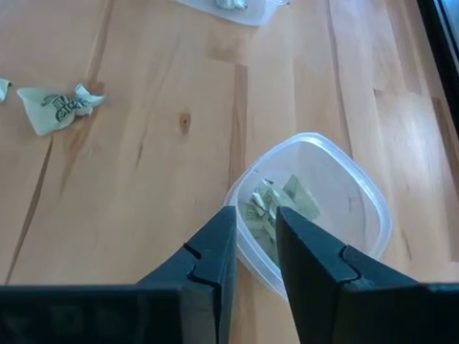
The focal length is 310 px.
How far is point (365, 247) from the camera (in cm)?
23.1
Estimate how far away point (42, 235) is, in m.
0.17
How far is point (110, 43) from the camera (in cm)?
23.8
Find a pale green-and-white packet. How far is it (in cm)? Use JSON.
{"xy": [54, 109], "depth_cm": 19.8}
